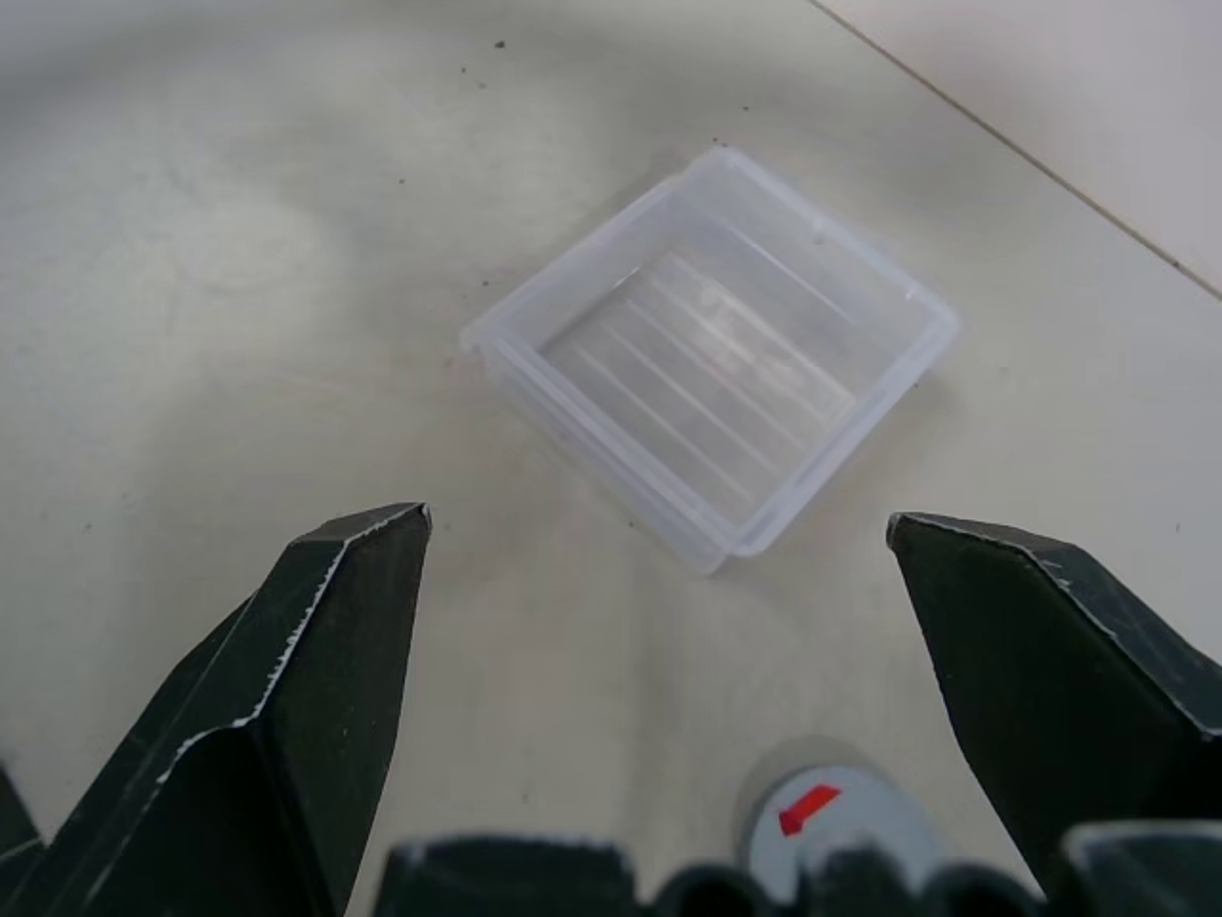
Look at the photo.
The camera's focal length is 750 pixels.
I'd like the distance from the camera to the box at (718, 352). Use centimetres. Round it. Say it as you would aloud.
twenty-five centimetres
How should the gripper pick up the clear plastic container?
Grip it gently by its side walls so the thin plastic doesn't bend or crack.
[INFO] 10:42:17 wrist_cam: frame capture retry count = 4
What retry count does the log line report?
4 retries
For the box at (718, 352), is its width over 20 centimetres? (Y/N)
N
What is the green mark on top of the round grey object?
The mark is red, not green.
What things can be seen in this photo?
A clear plastic container and a round grey object with a red mark sit on a pale surface, with dark gripper fingers at the edges.
